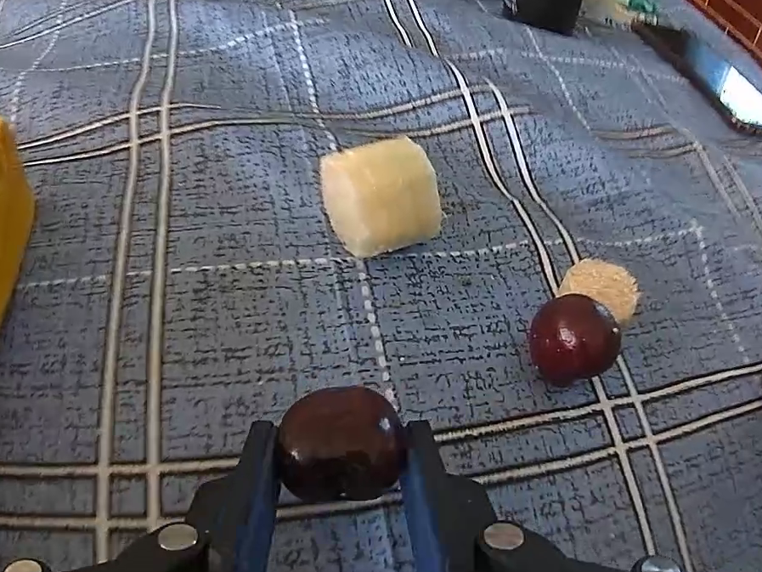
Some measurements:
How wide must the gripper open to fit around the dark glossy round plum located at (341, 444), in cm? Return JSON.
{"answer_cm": 2.8}
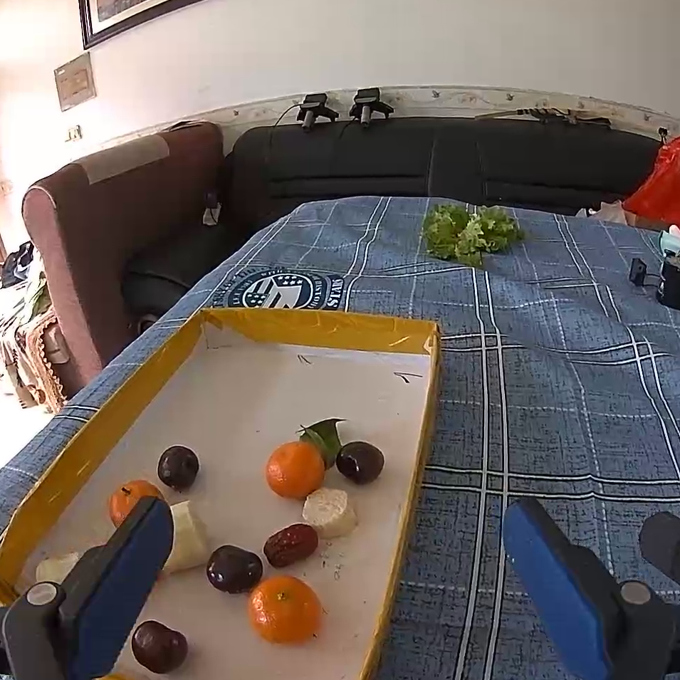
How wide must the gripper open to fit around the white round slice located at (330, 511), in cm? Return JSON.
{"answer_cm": 2.9}
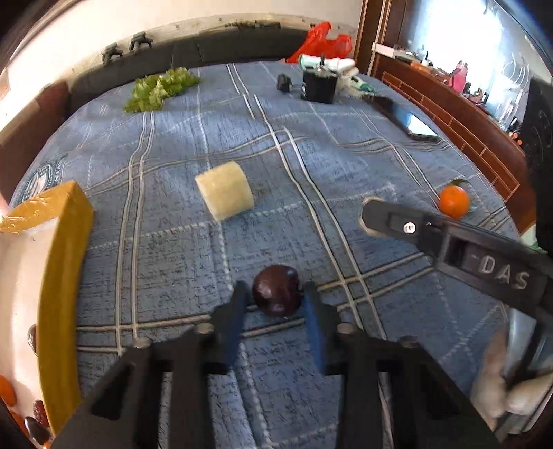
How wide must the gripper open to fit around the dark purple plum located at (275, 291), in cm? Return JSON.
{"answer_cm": 2.7}
